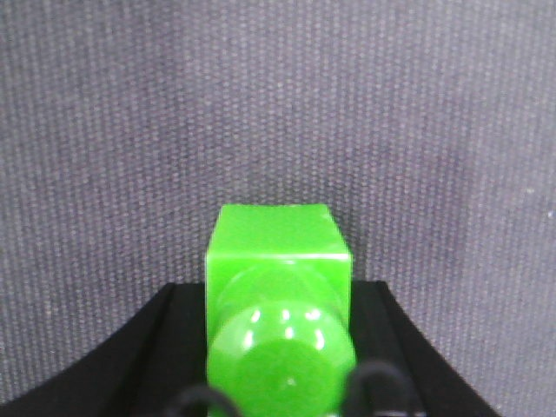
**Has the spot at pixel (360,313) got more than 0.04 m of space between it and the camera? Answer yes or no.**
Yes

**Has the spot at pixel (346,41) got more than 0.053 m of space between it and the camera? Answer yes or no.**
Yes

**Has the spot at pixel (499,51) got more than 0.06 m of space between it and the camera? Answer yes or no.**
Yes

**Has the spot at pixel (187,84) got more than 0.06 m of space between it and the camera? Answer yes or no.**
Yes

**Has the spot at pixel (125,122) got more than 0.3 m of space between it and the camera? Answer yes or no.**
No

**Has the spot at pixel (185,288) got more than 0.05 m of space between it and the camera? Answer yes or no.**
Yes

